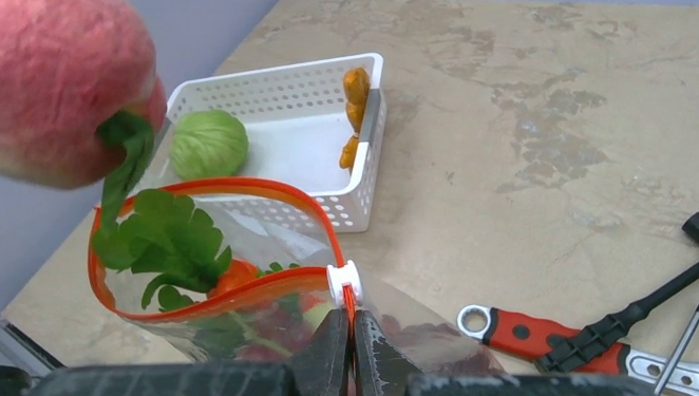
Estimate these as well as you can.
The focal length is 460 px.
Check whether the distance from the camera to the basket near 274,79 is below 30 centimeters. Nope
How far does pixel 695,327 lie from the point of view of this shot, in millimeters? 336 millimeters
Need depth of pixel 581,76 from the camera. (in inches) 21.3 inches
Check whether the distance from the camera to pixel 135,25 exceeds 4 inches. Yep
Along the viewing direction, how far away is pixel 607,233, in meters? 0.416 meters
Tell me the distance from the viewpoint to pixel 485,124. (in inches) 21.3 inches
